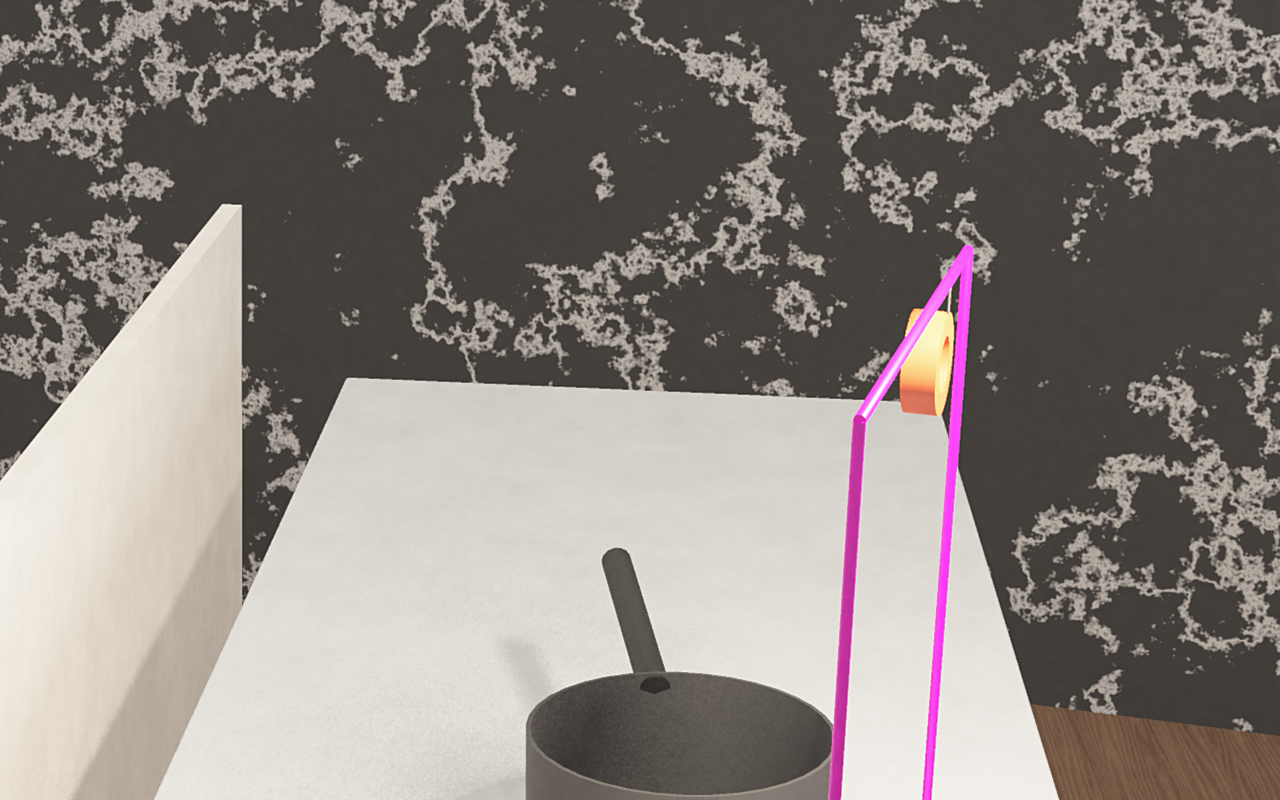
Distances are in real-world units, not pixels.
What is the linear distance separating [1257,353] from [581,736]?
8.446 ft

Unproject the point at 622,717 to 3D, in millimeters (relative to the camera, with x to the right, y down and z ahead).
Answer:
(-12, 214, 1815)

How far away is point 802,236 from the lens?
428.1cm

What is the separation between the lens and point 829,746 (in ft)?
5.70

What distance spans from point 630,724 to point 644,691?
0.081 feet

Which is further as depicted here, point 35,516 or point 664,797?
point 35,516

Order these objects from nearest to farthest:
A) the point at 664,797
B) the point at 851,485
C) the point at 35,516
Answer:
the point at 851,485, the point at 664,797, the point at 35,516

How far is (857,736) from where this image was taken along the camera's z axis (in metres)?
2.01

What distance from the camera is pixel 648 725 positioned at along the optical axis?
1.82 m

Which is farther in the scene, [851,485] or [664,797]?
[664,797]

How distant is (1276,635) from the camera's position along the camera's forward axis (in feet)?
14.00

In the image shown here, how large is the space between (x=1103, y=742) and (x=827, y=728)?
2608mm

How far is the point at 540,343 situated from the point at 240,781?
2.57 m

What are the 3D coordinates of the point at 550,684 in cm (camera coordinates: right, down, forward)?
(-6.9, 22.0, 208.8)

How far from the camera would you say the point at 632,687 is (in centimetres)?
181.2

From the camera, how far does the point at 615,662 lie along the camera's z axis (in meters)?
2.14

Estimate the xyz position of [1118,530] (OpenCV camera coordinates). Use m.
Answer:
(0.760, 0.207, 4.285)

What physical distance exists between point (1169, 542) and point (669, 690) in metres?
2.58

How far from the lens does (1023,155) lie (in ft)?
13.66

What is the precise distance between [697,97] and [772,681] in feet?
7.42

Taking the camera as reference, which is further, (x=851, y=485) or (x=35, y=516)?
(x=35, y=516)

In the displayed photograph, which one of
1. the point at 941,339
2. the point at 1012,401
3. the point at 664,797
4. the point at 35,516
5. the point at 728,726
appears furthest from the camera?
the point at 1012,401

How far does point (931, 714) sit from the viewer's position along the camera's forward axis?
5.236 ft
